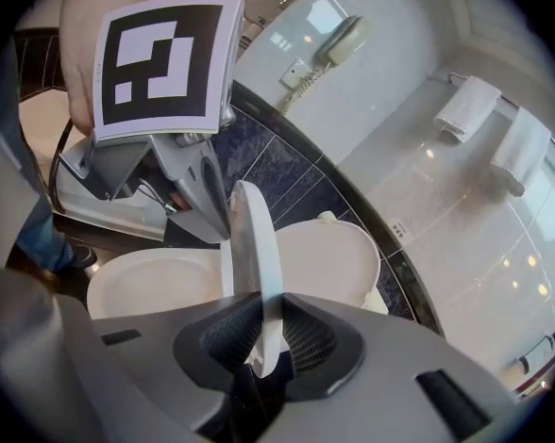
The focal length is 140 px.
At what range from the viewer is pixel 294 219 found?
0.774m

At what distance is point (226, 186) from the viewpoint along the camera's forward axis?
0.574 metres

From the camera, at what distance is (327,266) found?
14.49 inches

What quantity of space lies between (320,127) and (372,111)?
0.846 feet

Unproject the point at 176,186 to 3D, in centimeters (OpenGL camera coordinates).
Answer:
(-6.2, 2.2, -7.5)

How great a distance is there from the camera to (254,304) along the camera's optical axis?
93 mm

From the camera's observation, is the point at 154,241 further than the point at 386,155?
Yes

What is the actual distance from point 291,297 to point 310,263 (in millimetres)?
319

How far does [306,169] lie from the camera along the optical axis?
0.622 metres

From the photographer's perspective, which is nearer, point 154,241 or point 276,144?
point 276,144

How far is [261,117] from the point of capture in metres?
0.397

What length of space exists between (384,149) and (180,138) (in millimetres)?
694

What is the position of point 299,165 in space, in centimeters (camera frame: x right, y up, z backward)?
(9.7, 24.5, -59.4)

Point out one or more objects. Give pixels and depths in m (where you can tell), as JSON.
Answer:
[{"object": "bowl", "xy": [151, 282], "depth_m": 0.388}, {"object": "seat", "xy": [255, 250]}]

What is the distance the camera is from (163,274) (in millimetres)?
404

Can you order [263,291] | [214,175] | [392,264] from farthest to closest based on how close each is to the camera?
[392,264]
[214,175]
[263,291]

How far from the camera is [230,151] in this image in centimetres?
46.2

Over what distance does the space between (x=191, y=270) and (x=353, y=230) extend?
0.520 metres
